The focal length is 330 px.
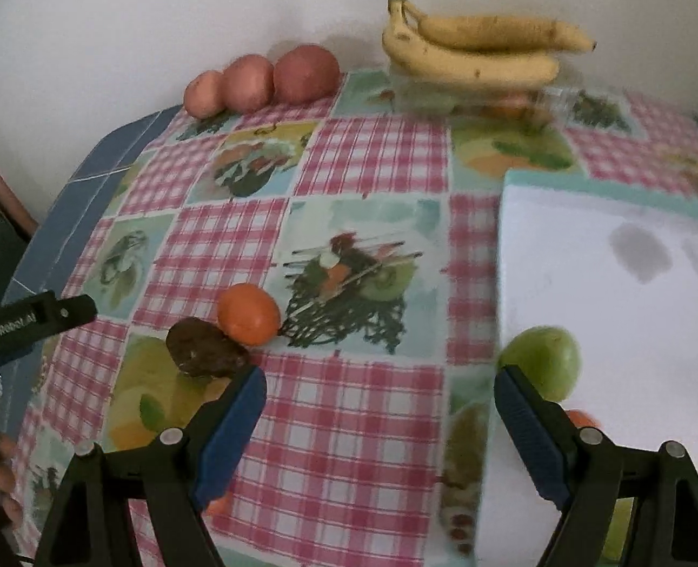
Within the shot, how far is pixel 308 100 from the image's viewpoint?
1.128 feet

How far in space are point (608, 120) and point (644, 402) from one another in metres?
0.30

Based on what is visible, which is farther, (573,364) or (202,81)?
(202,81)

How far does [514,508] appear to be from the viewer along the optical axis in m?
0.12

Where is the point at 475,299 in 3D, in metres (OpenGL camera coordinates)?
(0.075, -0.010, -0.187)

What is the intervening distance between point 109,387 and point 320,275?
20.0 centimetres

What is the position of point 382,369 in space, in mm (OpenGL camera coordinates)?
(18, -48, -178)

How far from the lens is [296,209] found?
0.825 feet

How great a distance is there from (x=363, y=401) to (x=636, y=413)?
6.27 inches

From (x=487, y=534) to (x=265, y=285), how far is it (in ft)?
0.67

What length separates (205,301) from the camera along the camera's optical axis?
230 mm

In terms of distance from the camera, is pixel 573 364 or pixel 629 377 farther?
pixel 629 377

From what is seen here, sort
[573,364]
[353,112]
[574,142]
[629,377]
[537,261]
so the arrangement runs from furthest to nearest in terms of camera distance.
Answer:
[353,112], [574,142], [537,261], [629,377], [573,364]

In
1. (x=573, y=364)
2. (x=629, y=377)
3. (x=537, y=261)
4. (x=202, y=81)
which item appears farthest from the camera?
(x=202, y=81)

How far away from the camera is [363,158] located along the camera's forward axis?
26.5 cm

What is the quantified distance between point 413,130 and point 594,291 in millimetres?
206

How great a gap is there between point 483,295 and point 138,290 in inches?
10.89

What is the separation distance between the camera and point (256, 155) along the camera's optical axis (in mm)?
303

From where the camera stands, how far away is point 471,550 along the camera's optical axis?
118 mm

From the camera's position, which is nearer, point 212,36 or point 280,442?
point 280,442

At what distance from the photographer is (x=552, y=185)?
182mm

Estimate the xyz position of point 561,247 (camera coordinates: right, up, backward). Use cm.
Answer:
(13.6, 2.3, -18.1)

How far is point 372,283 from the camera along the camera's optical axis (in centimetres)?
20.8
